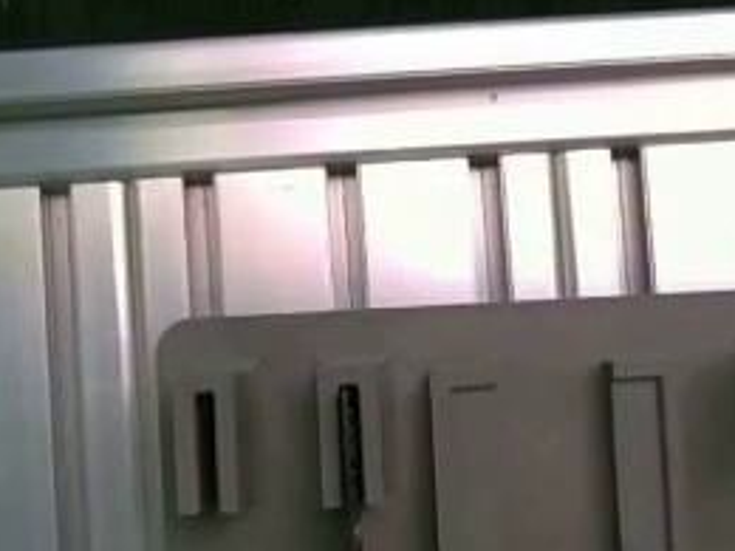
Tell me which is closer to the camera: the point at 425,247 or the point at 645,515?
the point at 645,515

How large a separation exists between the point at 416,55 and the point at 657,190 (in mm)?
77

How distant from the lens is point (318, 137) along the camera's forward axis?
0.31 metres

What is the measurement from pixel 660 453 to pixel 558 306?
4.7 centimetres

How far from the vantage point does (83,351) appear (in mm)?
311

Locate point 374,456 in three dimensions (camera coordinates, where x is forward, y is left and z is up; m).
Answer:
(0.279, -0.002, -0.045)

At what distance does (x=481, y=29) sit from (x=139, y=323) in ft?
0.41

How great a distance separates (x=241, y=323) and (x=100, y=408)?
46 millimetres

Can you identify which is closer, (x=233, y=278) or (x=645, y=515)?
(x=645, y=515)

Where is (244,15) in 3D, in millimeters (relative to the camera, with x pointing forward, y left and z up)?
(1114, 119, 255)

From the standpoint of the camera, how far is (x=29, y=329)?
1.022 ft

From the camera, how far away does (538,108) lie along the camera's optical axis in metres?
0.31

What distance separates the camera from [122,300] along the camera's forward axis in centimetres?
31.1

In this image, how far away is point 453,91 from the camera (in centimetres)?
31.4

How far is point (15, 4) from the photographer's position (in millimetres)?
1125

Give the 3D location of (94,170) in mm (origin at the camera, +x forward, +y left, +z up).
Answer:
(314, 75, 29)

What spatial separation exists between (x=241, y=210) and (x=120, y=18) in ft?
2.84

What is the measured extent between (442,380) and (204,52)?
112 mm

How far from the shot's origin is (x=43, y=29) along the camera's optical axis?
1.12 metres

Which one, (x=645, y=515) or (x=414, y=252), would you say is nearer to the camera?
(x=645, y=515)

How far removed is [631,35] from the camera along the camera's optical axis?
313 mm
